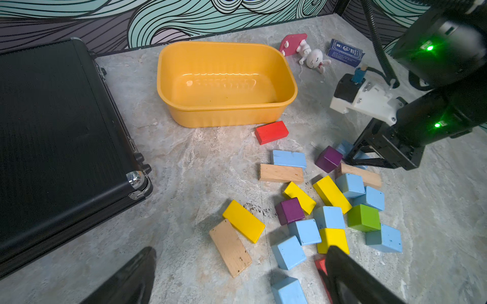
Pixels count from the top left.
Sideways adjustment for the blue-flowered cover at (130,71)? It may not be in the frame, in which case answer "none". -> none
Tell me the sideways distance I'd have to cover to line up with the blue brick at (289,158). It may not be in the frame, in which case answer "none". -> Right: 8.8cm.
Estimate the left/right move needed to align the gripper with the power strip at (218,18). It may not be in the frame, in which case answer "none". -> none
